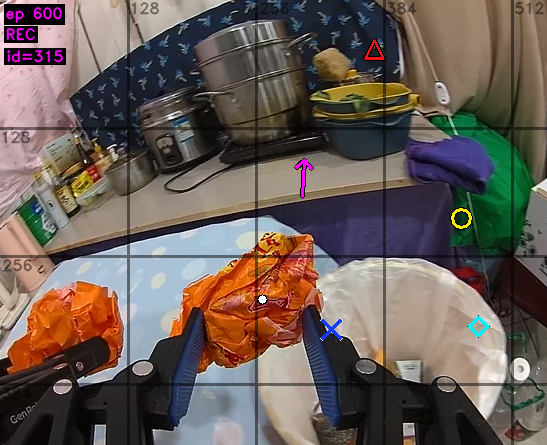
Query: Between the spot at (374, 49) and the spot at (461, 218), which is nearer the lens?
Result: the spot at (461, 218)
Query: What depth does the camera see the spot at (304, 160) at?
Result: 65.8 centimetres
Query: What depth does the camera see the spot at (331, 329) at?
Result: 35.6 centimetres
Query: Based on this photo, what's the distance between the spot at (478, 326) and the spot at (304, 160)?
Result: 52.8 centimetres
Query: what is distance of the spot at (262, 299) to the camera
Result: 10.5 centimetres
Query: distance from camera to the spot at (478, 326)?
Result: 21.4 centimetres
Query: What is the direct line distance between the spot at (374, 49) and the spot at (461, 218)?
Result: 57.8 centimetres
